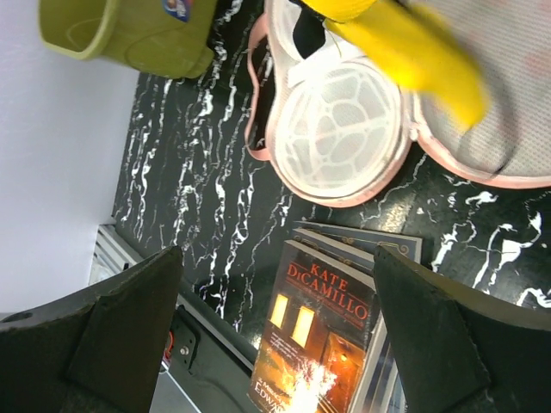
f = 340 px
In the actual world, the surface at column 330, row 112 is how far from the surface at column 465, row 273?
8in

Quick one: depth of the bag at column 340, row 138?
15in

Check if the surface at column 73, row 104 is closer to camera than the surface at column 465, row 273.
nope

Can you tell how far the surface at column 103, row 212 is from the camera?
30in

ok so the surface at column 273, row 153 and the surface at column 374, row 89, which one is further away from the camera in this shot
the surface at column 273, row 153

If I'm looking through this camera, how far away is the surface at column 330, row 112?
15in

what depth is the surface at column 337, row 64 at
14in

